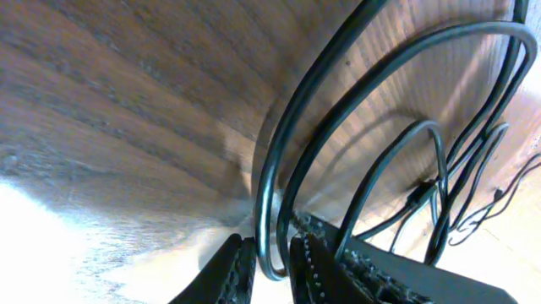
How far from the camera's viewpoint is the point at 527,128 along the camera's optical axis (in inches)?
12.97

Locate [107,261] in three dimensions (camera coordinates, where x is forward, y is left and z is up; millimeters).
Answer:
(79, 48, -32)

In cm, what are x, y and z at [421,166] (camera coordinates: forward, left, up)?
(19.1, -10.4, -1.0)

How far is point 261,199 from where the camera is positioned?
3.61 inches

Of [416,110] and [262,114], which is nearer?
[262,114]

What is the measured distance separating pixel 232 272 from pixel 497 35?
0.508 feet

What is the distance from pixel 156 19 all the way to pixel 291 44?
0.031 metres

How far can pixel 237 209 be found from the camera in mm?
98

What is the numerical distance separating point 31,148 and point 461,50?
0.486 ft

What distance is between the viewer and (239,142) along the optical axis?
3.02 inches

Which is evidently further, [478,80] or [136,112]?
[478,80]

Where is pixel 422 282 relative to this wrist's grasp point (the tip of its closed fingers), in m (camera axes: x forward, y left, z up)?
(0.002, -0.054, -0.013)

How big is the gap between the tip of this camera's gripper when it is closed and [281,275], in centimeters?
3.7

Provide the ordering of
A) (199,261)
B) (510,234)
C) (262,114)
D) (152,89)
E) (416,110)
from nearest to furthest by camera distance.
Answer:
(152,89) → (262,114) → (199,261) → (416,110) → (510,234)

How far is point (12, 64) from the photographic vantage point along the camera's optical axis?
0.133 feet

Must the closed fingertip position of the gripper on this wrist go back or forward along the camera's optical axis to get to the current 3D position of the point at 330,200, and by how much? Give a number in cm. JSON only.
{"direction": "forward", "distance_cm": 4.4}

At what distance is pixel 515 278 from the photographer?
68.6cm

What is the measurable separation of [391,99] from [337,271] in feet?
0.237

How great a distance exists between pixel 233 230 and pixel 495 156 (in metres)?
0.367

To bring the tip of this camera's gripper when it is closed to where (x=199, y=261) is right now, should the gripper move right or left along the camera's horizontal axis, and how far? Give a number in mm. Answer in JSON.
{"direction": "left", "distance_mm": 28}

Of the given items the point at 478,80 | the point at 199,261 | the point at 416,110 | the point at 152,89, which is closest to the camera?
the point at 152,89

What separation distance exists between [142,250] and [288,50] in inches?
2.85

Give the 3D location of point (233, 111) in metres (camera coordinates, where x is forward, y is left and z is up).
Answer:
(0.069, 0.010, 0.010)

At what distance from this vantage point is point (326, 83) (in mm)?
81

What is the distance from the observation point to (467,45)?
11.6cm

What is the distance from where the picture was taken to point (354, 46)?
0.254 feet

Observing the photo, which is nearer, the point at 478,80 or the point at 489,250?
the point at 478,80
